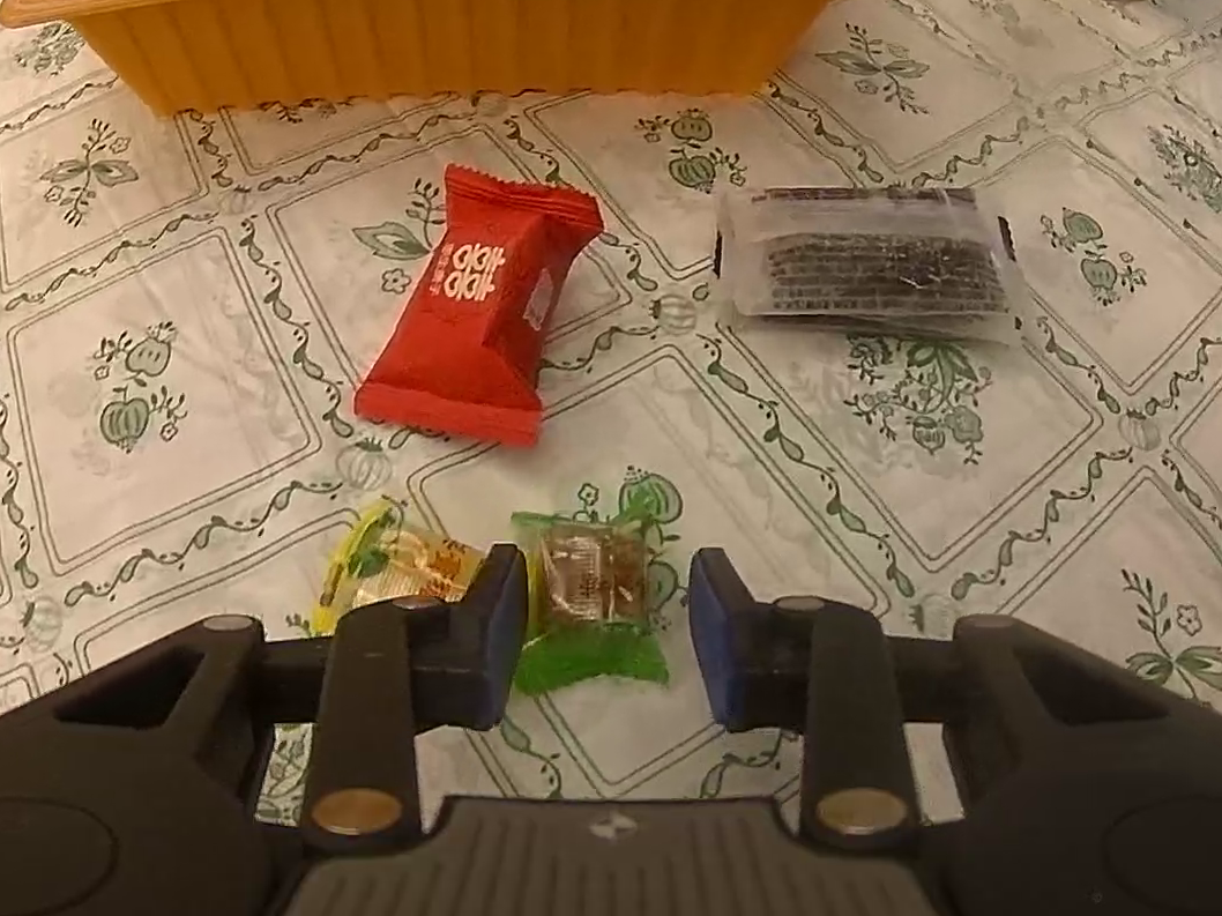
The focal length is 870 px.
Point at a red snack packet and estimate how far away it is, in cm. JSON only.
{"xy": [476, 307], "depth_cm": 18.7}
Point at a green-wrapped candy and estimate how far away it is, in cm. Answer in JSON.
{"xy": [591, 602], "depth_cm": 14.4}
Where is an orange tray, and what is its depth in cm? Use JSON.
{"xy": [448, 29], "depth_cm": 23.7}
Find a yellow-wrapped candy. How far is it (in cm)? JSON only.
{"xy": [395, 567], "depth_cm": 16.7}
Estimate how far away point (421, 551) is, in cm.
16.9
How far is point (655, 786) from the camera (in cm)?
15.2
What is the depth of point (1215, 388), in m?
0.214
